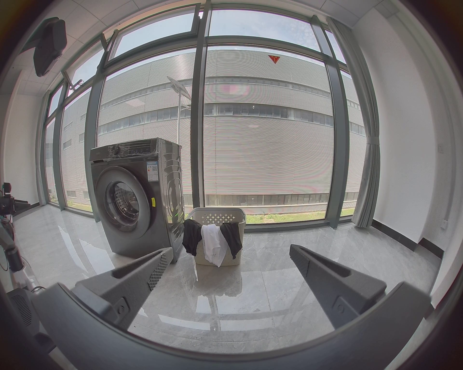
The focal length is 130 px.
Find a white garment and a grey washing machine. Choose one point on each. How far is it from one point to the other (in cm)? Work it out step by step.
White garment: pixel (214, 243), depth ≈ 65.9 cm
Grey washing machine: pixel (135, 176), depth ≈ 61.5 cm
Offset across the image ≈ 58.9 cm
Depth offset = 65.9 − 61.5 = 4.4 cm
Total distance = √(offset across the image² + depth offset²) = √(58.9² + 4.4²) = 59.1 cm
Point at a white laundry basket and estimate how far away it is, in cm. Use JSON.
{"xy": [208, 215], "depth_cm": 95.3}
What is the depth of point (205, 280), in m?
0.659
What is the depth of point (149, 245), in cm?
70.5
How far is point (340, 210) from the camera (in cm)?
108.9
